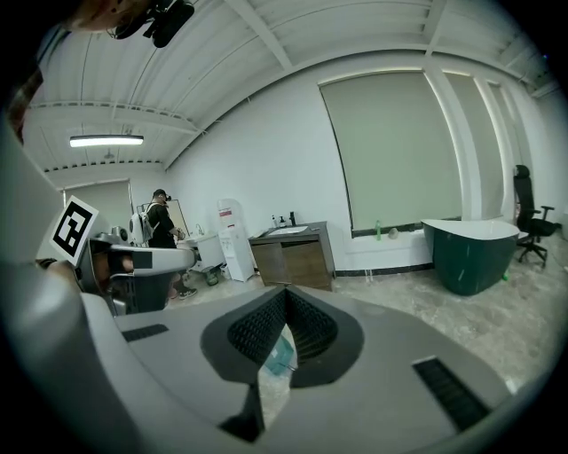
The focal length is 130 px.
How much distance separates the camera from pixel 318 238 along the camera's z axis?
45.68 inches

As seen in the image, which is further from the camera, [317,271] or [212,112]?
[212,112]

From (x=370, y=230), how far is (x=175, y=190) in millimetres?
4500

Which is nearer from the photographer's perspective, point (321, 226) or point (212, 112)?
point (321, 226)

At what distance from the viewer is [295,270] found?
4.242ft

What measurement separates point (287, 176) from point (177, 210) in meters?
3.318

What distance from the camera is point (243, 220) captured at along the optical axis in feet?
6.984

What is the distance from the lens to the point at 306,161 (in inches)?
59.78

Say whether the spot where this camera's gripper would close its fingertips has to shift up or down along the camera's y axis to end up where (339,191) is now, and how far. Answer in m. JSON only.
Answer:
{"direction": "up", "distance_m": 0.421}

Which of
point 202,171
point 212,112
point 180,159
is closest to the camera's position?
point 212,112

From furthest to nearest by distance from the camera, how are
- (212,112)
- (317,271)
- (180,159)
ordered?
1. (180,159)
2. (212,112)
3. (317,271)

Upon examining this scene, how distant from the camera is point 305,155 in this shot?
1.507 m

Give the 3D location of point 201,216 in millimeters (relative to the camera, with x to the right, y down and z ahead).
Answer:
(-1856, -148, 2670)

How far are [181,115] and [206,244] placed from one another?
7.918 ft

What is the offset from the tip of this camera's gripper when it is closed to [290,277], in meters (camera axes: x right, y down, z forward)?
(0.060, 0.499, 1.219)

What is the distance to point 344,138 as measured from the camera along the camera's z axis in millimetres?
1402

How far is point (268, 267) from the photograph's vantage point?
145.8 centimetres

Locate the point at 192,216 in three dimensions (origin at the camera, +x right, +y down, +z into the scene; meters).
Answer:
(-2.238, -0.162, 2.847)

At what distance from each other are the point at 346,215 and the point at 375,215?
39.8 centimetres

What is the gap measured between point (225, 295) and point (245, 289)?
0.298 meters

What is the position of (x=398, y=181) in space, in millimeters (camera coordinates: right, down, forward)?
(1310, -492, 1260)

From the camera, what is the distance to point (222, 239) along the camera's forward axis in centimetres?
203.5

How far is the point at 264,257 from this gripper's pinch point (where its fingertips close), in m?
1.404

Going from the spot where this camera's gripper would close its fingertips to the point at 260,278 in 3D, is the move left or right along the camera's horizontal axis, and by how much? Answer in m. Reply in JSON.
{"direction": "left", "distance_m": 0.392}

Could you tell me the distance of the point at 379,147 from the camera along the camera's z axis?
1262 millimetres

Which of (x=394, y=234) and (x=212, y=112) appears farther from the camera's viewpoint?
(x=212, y=112)

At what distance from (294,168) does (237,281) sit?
193.7 cm
